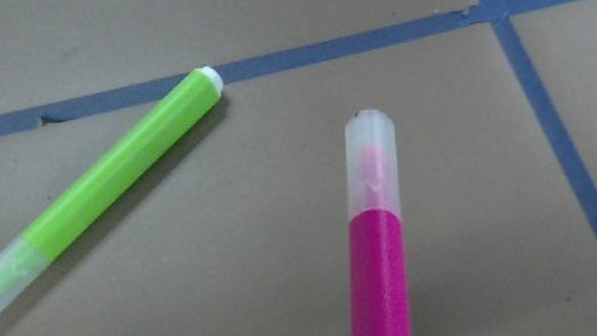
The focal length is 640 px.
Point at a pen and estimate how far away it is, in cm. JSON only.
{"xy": [64, 221], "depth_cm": 23.4}
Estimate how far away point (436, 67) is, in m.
0.280
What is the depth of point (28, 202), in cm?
25.0
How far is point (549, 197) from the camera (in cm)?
26.0
